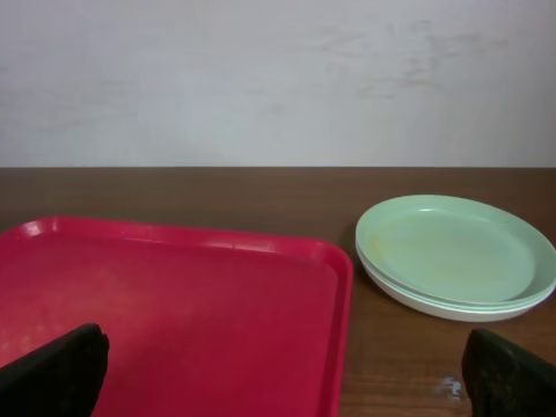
### I want to know how far the spot at pixel (212, 57) is from the spot at pixel (503, 83). (in cm) Digits only.
42.6

### From this vantage point, how far off is the spot at pixel (90, 60)? (in cm) Digits only.
58.7

### what depth is the spot at pixel (75, 300) at
(in cm) Digits only.
36.4

### What depth does the camera see the spot at pixel (459, 108) at? (in cm) Digits only.
55.6

### I'm wondering how far the spot at pixel (75, 300) is from the spot at pixel (477, 195). (in cm) Digits only.
50.5

